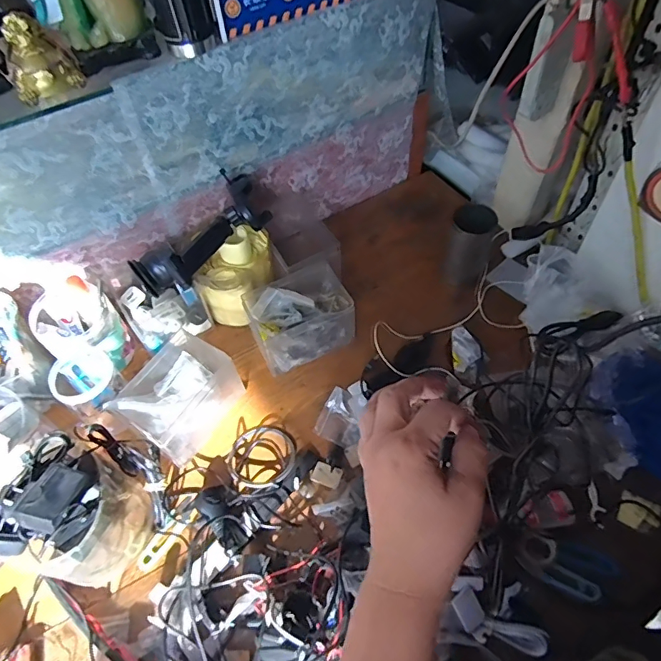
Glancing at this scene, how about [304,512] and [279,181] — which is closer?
[304,512]

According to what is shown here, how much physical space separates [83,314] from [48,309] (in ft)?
0.151

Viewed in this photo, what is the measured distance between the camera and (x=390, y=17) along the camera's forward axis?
25.84 inches

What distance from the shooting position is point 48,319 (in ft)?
2.088

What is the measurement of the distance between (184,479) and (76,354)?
0.725 feet

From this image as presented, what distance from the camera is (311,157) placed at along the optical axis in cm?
74.6

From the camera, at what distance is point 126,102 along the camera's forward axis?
545mm

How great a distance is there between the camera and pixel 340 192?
32.65 inches

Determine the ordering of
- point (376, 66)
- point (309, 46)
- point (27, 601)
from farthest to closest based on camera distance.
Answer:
point (376, 66) > point (309, 46) > point (27, 601)

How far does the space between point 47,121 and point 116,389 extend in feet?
1.055

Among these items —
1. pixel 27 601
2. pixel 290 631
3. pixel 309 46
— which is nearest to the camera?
pixel 290 631

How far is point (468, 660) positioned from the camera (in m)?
0.469

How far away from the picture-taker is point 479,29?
3.585 ft

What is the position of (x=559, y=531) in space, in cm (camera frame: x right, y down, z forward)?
(25.2, 22.1, 53.7)

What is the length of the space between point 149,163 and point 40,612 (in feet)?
1.793

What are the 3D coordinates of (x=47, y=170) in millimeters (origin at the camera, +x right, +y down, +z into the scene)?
(-333, -189, 546)

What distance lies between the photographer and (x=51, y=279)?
639 mm

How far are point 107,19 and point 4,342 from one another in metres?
0.408

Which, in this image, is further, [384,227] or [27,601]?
[384,227]

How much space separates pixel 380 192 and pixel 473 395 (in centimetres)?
44.6

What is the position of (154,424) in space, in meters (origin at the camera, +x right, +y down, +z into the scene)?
(-0.217, 0.116, 0.583)

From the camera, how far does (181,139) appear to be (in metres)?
0.617

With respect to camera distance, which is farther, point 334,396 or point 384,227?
point 384,227
